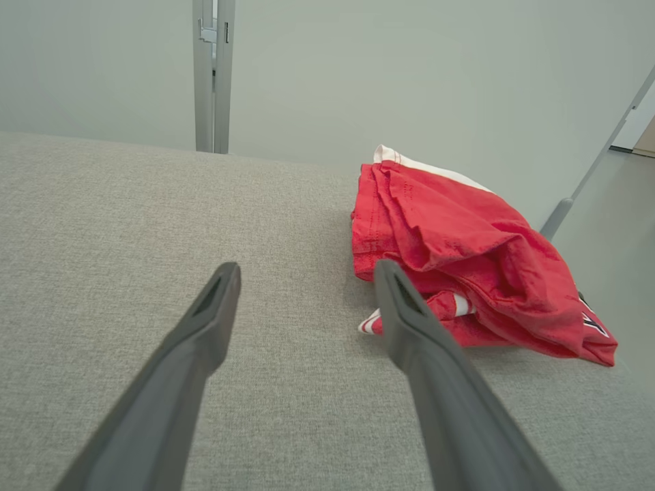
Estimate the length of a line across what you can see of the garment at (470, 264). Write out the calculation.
Real size ≈ 23.1 cm
Edges: (358, 190), (613, 358)
Apparent size = sqrt((613 - 358)^2 + (358 - 190)^2) = 305 px
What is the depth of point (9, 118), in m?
0.682
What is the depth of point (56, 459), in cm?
15.3
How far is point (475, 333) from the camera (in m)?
0.219
